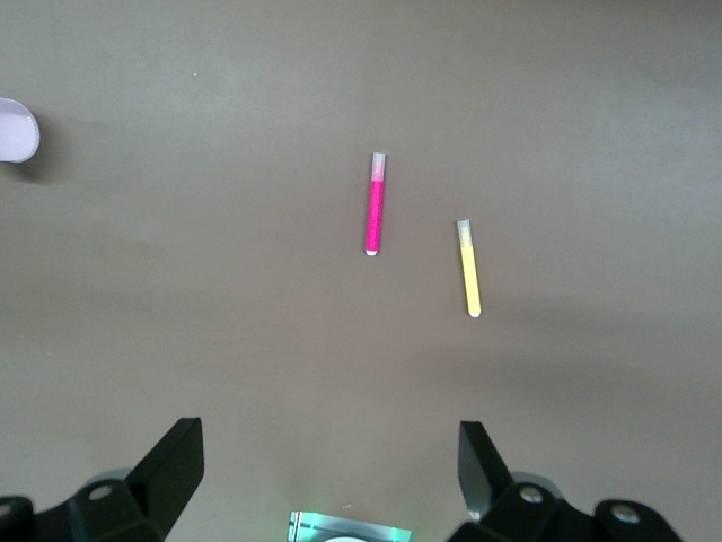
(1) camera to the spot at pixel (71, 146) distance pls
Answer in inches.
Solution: 23.2 inches.
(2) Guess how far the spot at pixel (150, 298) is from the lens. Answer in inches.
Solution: 24.7 inches.
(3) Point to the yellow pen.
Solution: (469, 269)
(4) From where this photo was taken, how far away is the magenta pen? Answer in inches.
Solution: 22.4 inches.
